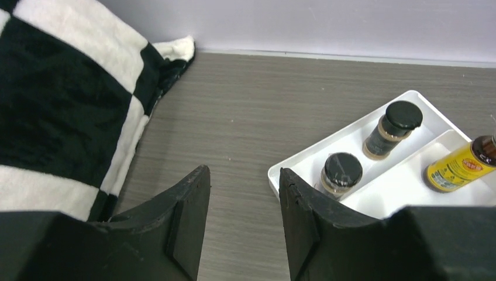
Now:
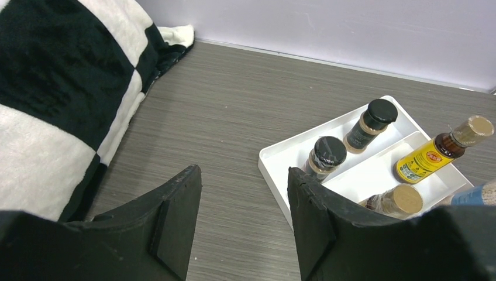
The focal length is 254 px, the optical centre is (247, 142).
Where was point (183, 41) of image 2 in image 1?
[184, 54]
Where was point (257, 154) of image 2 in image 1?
[267, 171]
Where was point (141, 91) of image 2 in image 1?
[144, 114]
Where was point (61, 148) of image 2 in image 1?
[59, 195]
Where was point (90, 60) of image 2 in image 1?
[80, 98]
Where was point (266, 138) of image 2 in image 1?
[276, 151]
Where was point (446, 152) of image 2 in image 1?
[487, 160]
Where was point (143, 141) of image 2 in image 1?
[151, 166]
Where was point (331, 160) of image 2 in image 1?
[345, 181]
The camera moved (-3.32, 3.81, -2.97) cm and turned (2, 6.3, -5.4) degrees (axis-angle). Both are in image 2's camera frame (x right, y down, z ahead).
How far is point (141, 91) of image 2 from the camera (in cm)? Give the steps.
In image 1: (144, 114)
Lens distortion: small
Corrected for the turn = (144, 114) rotated by (-2, -6.3, 5.4) degrees = (113, 110)
Disparity in x = 113 - 141 = -28 px
Pixels from centre = 113 - 247 = -134 px
Depth = (focal length * move right - pixels from centre * move ahead) / disparity = (254 * (-3.32) - (-134) * (-2.97)) / (-28) = (-843.28 - 397.98) / (-28) = -1241.26 / (-28) = 44.3 cm
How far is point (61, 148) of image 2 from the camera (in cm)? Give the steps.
In image 1: (59, 195)
Lens distortion: small
Corrected for the turn = (59, 195) rotated by (-2, -6.3, 5.4) degrees = (5, 189)
Disparity in x = 5 - 61 = -56 px
Pixels from centre = 5 - 247 = -242 px
Depth = (focal length * move right - pixels from centre * move ahead) / disparity = (254 * (-3.32) - (-242) * (-2.97)) / (-56) = (-843.28 - 718.74) / (-56) = -1562.02 / (-56) = 27.9 cm
